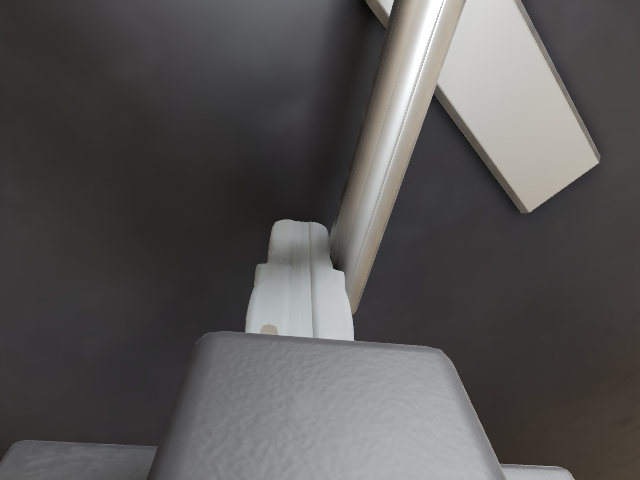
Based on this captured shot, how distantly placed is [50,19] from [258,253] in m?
0.13

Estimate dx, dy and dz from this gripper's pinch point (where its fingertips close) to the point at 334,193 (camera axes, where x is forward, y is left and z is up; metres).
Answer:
(0.034, -0.016, 0.023)

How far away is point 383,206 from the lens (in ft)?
0.44

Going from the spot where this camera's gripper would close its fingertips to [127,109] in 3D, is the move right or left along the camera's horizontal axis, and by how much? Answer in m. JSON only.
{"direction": "left", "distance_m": 0.068}

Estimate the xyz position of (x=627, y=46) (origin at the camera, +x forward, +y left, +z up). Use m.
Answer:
(0.181, -0.133, 0.084)

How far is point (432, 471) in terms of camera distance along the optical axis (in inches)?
1.41

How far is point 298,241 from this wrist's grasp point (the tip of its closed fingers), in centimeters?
2.1

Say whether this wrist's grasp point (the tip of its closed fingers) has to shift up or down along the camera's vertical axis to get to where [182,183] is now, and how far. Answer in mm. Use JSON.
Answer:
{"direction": "up", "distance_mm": 25}

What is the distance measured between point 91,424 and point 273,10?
27.6cm

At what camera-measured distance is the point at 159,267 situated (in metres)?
0.21

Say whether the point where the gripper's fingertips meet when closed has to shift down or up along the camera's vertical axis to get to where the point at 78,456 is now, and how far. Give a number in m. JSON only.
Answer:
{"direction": "down", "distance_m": 0.029}

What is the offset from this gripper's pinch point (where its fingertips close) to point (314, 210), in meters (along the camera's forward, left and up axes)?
(0.038, -0.006, 0.015)

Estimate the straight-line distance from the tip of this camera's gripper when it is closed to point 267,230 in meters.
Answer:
0.04

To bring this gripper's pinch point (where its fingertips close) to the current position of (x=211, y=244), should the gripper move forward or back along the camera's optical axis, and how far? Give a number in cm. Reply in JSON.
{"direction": "forward", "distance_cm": 4.1}

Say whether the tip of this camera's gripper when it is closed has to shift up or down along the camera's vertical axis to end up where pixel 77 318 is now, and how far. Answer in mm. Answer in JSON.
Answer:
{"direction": "down", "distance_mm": 42}

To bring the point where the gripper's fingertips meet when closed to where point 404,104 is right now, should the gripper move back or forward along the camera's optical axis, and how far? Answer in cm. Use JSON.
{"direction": "back", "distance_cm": 5.3}

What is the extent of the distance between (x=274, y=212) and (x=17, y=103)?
11.1 centimetres

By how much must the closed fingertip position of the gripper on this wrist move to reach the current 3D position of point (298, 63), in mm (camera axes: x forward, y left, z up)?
(-2, 0, 70)

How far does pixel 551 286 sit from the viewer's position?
0.26 meters

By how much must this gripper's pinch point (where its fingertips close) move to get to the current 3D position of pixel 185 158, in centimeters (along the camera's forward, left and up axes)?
(1.4, 5.0, 3.6)
